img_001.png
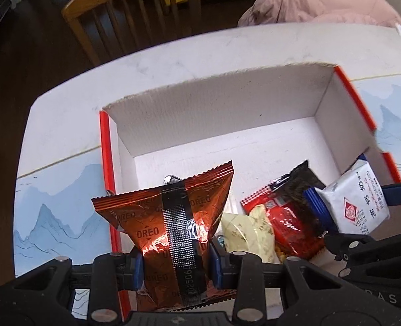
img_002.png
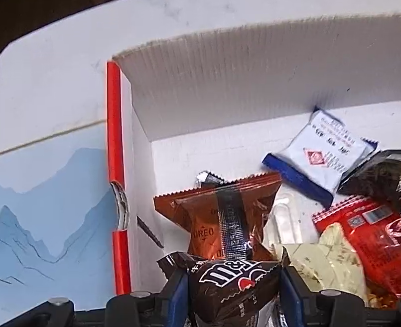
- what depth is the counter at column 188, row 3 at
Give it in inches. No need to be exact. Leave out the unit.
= 17
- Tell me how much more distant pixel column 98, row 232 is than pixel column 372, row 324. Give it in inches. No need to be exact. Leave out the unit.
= 9
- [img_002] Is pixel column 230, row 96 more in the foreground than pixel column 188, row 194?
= no
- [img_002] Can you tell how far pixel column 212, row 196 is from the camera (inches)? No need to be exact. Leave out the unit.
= 9
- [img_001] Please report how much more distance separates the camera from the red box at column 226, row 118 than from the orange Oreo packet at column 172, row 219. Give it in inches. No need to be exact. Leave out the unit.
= 7
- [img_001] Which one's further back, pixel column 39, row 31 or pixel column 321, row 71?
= pixel column 39, row 31
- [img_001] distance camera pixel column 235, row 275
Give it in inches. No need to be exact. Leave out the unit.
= 4
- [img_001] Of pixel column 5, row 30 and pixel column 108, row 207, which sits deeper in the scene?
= pixel column 5, row 30
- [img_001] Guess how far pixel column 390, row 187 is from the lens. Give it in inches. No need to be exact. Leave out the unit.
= 7
